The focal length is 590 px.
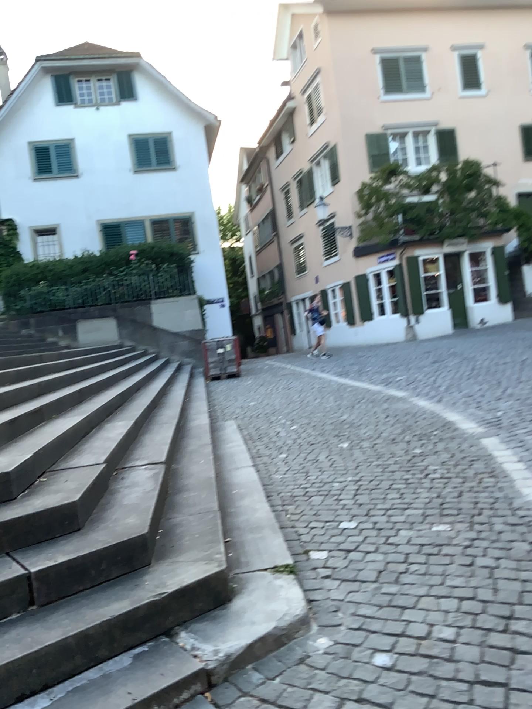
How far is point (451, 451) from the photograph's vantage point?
15.3ft

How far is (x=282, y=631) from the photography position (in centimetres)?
224

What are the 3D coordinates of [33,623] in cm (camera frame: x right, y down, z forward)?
(-85, 101, 216)

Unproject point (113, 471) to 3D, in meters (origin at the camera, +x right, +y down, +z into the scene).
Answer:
(-0.93, 0.77, 3.64)

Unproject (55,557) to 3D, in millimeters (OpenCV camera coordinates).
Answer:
(-849, 852, 2389)

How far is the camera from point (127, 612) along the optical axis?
2199 mm

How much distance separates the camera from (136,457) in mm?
4047

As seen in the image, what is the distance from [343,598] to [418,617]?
34cm

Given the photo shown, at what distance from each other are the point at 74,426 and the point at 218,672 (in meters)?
2.65

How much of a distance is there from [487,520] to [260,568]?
1.34m

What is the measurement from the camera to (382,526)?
10.9ft

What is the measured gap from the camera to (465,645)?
2.12 metres

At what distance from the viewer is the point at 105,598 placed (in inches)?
90.6

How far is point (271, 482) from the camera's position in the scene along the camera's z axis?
14.5ft

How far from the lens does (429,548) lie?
9.67 ft

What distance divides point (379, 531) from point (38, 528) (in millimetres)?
1759
